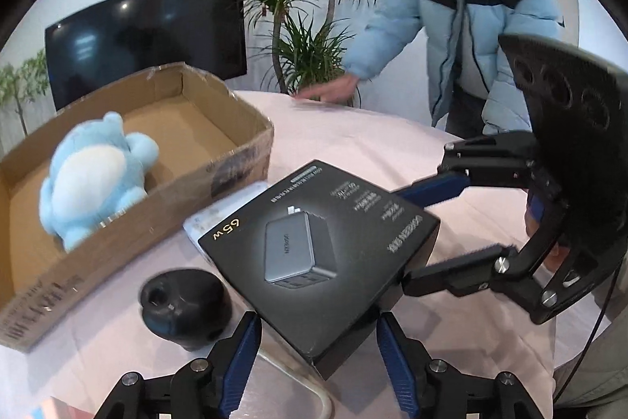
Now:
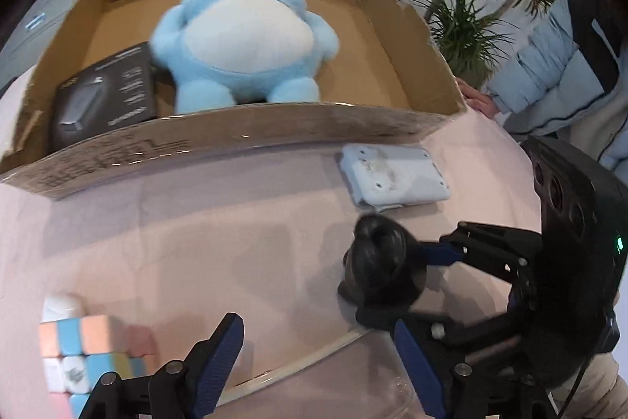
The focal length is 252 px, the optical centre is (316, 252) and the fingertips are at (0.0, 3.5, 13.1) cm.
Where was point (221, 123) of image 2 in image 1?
[85, 253]
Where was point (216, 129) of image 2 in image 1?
[85, 259]
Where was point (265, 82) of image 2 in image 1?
[107, 211]
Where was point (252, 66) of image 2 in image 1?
[93, 204]
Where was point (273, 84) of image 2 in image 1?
[112, 209]
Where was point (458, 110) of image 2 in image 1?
[264, 130]
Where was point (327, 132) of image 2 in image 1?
[167, 221]
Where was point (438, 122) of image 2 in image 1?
[250, 153]
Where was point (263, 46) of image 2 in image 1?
[92, 185]
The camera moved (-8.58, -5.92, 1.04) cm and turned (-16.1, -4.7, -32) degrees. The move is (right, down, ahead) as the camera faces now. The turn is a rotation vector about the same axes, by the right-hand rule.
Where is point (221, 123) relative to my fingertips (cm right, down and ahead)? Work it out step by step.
In image 1: (85, 253)
Lens distortion: too large to triangulate
Estimated depth ≈ 12.8 cm
Right of the camera ≈ -5.7 cm
Down from the camera ≈ -7.7 cm
Offset = (right, down, depth) - fingertips = (-5.7, -7.7, 12.8) - (0.0, 3.5, 13.1) = (-5.7, -11.2, -0.3) cm
Would the fingertips close on that exact spot? no
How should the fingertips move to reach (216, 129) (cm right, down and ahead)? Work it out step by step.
In image 1: (85, 259)
Lens distortion: too large to triangulate
Estimated depth ≈ 13.4 cm
Right of the camera ≈ -6.2 cm
Down from the camera ≈ -7.6 cm
Offset = (right, down, depth) - fingertips = (-6.2, -7.6, 13.4) - (0.0, 3.5, 13.1) = (-6.2, -11.1, 0.3) cm
Would the fingertips close on that exact spot? no
